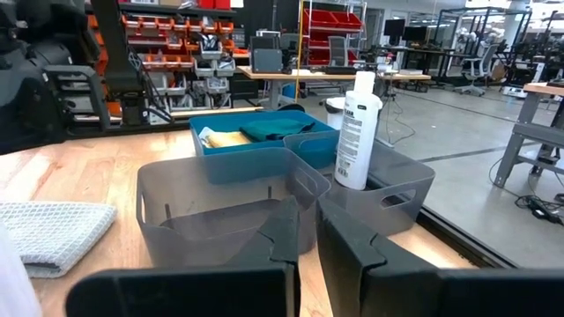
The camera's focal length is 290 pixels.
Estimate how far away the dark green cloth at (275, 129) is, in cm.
58.0
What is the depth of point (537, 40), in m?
4.788
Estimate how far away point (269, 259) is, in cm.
6.2
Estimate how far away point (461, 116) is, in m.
4.333
